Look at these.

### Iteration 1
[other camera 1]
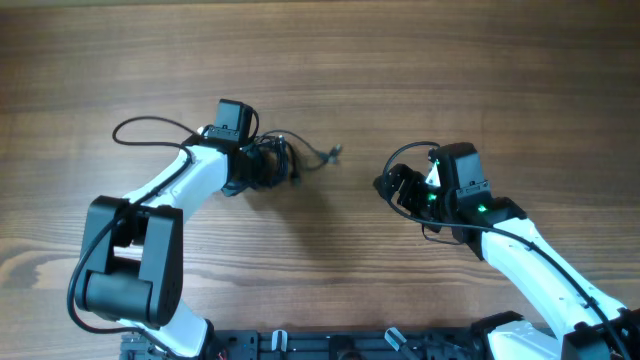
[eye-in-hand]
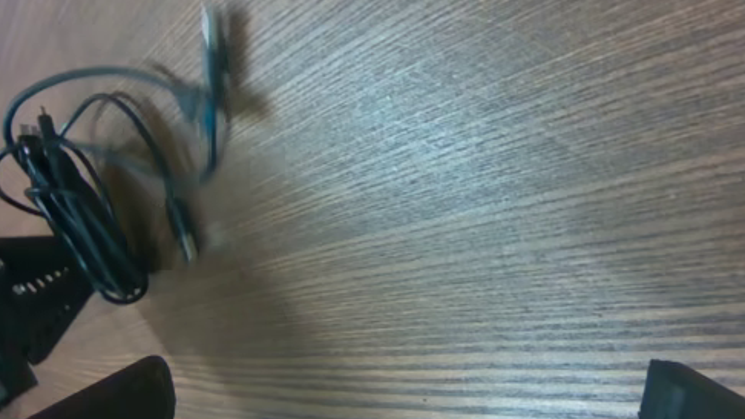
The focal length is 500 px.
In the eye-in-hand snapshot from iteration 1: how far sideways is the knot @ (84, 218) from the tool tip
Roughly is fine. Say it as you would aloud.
Left by one hundred eighty-five millimetres

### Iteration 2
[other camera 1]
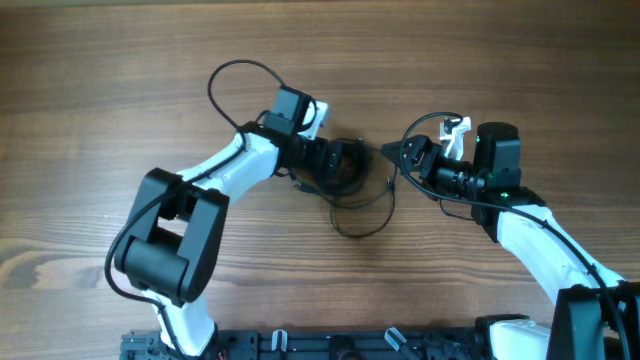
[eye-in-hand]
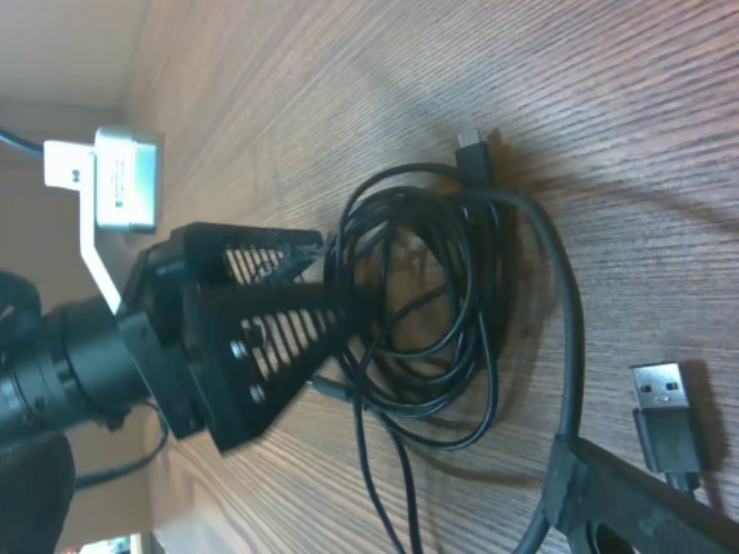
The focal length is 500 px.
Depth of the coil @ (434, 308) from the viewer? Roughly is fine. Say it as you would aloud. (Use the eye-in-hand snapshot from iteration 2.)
Two hundred twenty-two millimetres
